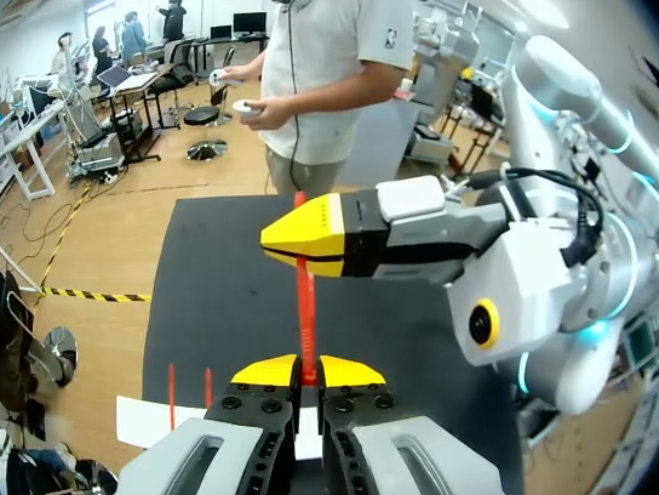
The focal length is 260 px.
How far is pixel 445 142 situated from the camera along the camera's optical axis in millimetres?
2115

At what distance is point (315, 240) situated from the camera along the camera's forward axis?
12.4 cm

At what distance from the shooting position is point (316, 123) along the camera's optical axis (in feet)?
2.000

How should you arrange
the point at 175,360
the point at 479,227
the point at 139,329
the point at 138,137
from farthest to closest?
1. the point at 138,137
2. the point at 139,329
3. the point at 175,360
4. the point at 479,227

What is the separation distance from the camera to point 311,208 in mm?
132

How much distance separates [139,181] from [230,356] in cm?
201.2

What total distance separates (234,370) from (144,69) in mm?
2480

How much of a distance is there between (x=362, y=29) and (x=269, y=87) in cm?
30.1

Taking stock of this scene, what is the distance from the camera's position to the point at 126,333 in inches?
37.80

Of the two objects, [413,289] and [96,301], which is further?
[96,301]

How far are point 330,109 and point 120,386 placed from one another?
4.694 ft

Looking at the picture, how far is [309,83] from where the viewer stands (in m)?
0.519

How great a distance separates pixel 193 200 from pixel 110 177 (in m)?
1.919

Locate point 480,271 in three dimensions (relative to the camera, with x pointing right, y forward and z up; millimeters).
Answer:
(85, 127, -13)

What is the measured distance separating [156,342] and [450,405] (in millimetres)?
523

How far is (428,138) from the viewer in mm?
2080

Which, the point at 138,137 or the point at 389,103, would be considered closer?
the point at 389,103

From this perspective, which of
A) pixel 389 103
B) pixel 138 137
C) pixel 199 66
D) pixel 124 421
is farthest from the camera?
pixel 199 66

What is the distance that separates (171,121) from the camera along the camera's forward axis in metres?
2.222

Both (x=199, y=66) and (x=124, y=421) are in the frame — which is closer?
(x=124, y=421)

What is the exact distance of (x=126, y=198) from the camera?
1.499 m

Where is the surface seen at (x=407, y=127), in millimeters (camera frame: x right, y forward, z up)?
(543, 1561, 808)

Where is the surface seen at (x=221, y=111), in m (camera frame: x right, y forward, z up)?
(-1.200, 2.418, 1.548)
